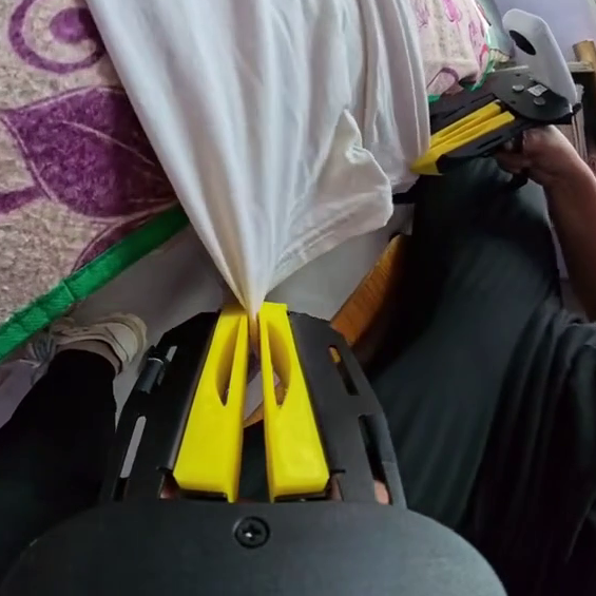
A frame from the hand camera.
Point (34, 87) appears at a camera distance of 7 cm.
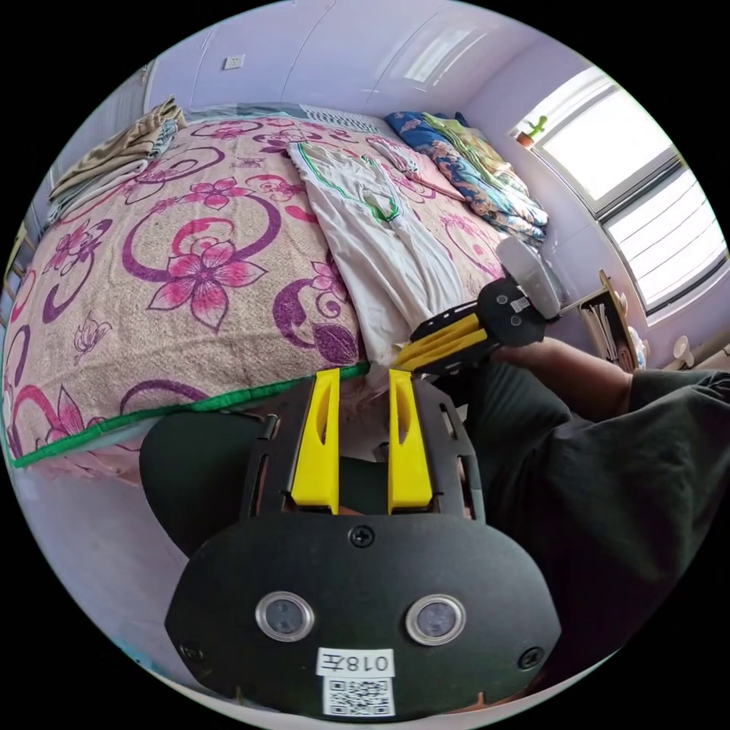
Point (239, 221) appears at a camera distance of 33 cm.
